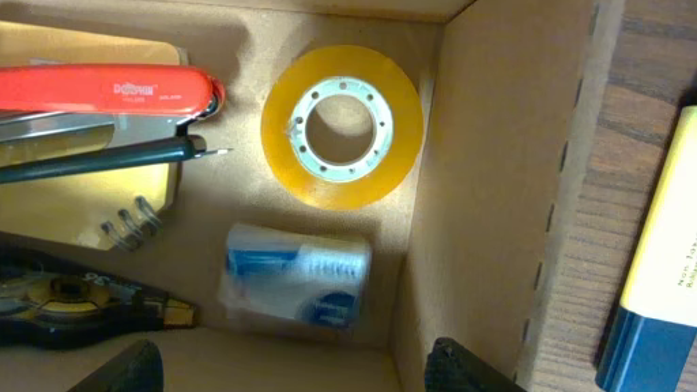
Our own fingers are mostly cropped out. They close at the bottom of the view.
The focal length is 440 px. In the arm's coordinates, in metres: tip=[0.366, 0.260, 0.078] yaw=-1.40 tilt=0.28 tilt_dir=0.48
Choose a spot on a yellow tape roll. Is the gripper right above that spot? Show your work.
Yellow tape roll: at (338, 71)
Where the gripper would land: (308, 274)
Offset right in the image ≈ 0.010 m
Offset up in the image ≈ 0.073 m
Image right, in the arm's axes = (cos(yaw), sin(yaw)) = (cos(-1.40), sin(-1.40)) = (0.170, -0.985)
Image up, in the arm's axes = (-sin(yaw), cos(yaw)) = (0.985, 0.170)
Move = offset right · image right + offset up · image up = 0.010 · (0.170, -0.985) + 0.073 · (0.985, 0.170) = (0.074, 0.003) m
Goal = tip + move = (0.366, 0.260) + (0.074, 0.003) = (0.440, 0.263) m
Distance to move = √(0.074² + 0.003²) = 0.074 m
Lined up (within 0.02 m)? 0.074 ≥ 0.02, so no
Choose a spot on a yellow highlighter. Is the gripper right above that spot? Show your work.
Yellow highlighter: at (682, 249)
Where the gripper would land: (308, 274)
Offset right in the image ≈ 0.131 m
Offset up in the image ≈ 0.013 m
Image right, in the arm's axes = (cos(yaw), sin(yaw)) = (cos(-1.40), sin(-1.40)) = (0.170, -0.985)
Image up, in the arm's axes = (-sin(yaw), cos(yaw)) = (0.985, 0.170)
Move = offset right · image right + offset up · image up = 0.131 · (0.170, -0.985) + 0.013 · (0.985, 0.170) = (0.035, -0.127) m
Goal = tip + move = (0.366, 0.260) + (0.035, -0.127) = (0.401, 0.133) m
Distance to move = √(0.035² + (-0.127)²) = 0.132 m
Lined up (within 0.02 m)? 0.132 ≥ 0.02, so no
